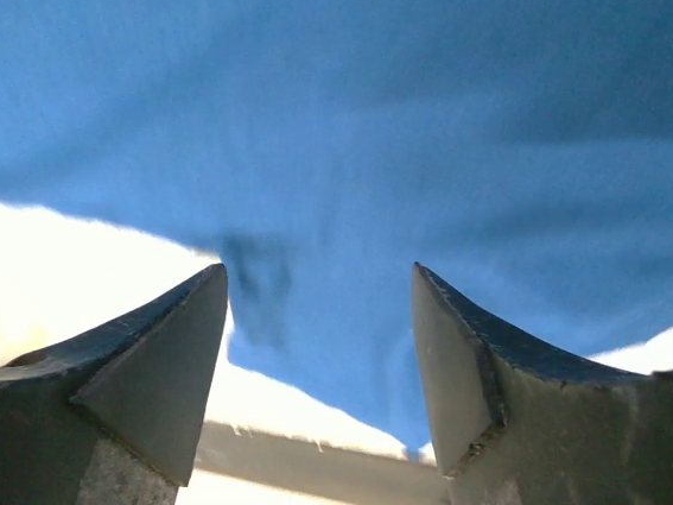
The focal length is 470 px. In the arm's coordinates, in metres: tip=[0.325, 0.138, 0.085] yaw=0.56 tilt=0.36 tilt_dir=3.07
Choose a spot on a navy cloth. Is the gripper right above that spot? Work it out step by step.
Navy cloth: pixel (332, 112)
Spot straight below the gripper: (371, 162)
Offset right in the picture: about -0.016 m
Offset up in the picture: about 0.021 m
Picture right, in the arm's axes = (cos(yaw), sin(yaw)) = (cos(0.56), sin(0.56)) = (0.847, 0.531)
Picture up, in the arm's axes = (-sin(yaw), cos(yaw)) = (-0.531, 0.847)
Move = offset right * picture right + offset up * picture up = -0.016 * (0.847, 0.531) + 0.021 * (-0.531, 0.847) = (-0.025, 0.009) m
Target = tip + move = (0.325, 0.138) + (-0.025, 0.009) = (0.300, 0.147) m
Length of the move = sqrt((-0.025)^2 + 0.009^2) = 0.027 m
Lined up (within 0.02 m)? 0.027 >= 0.02, so no
